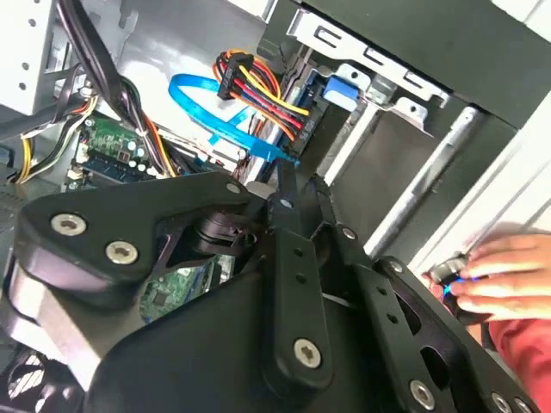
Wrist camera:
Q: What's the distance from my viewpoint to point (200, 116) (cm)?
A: 18.2 centimetres.
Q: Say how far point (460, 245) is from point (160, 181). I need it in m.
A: 0.406 metres.
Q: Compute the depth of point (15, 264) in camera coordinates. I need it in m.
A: 0.067 metres.
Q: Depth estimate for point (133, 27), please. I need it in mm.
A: 243 millimetres.
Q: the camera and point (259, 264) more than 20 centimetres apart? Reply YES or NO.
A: NO.
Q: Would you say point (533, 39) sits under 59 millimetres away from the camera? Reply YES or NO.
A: NO.
